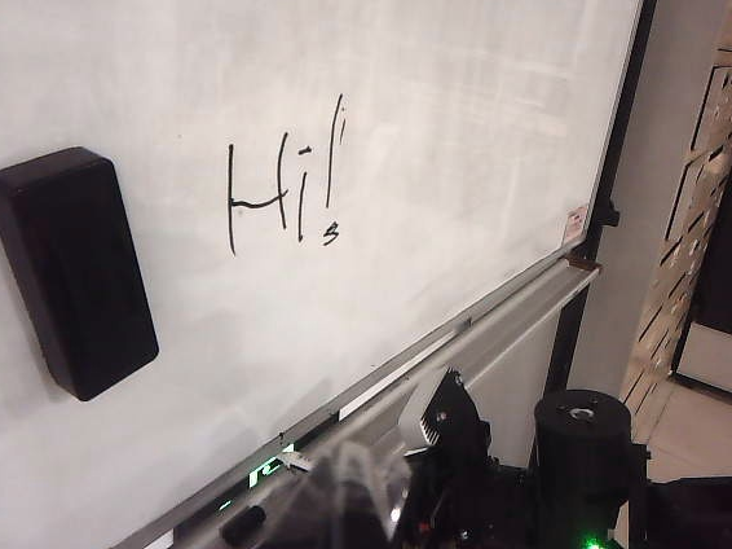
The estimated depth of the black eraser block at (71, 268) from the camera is 0.28m.
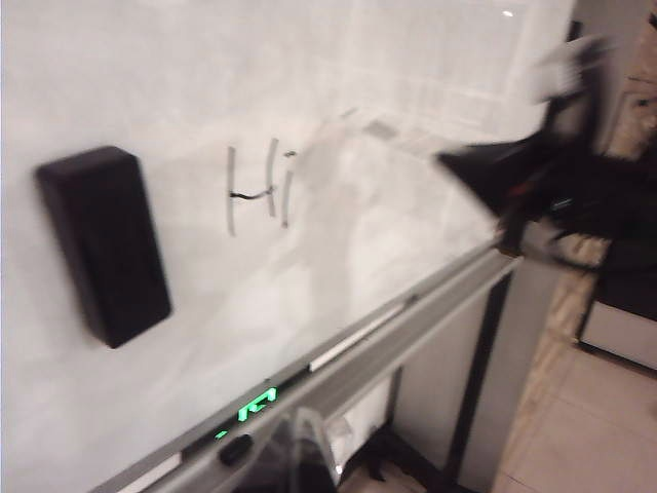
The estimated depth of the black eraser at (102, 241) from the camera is 0.28m.
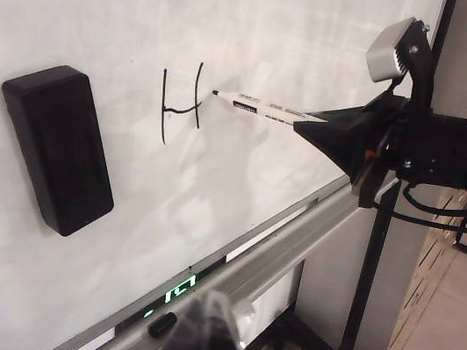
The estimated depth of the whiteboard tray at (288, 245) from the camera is 0.66m.
